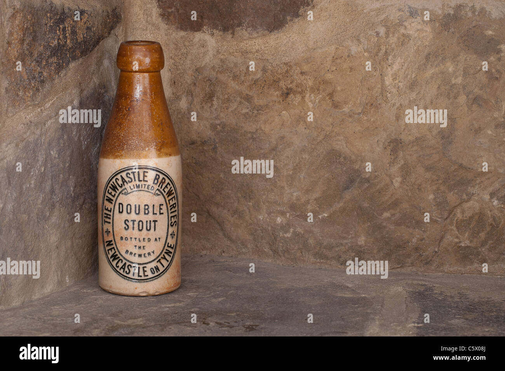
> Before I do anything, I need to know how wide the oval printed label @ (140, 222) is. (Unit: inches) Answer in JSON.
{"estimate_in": 2.5}
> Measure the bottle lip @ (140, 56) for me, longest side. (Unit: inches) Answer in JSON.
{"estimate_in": 1.6}
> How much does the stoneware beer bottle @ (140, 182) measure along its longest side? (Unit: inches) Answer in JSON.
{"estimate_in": 8.5}
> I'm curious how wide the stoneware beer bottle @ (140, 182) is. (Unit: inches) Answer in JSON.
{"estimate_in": 2.7}
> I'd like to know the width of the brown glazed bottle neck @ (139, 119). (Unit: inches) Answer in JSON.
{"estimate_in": 2.9}
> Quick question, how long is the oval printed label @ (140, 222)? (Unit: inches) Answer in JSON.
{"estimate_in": 3.8}
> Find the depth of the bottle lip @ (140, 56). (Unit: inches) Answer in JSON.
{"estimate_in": 32.8}
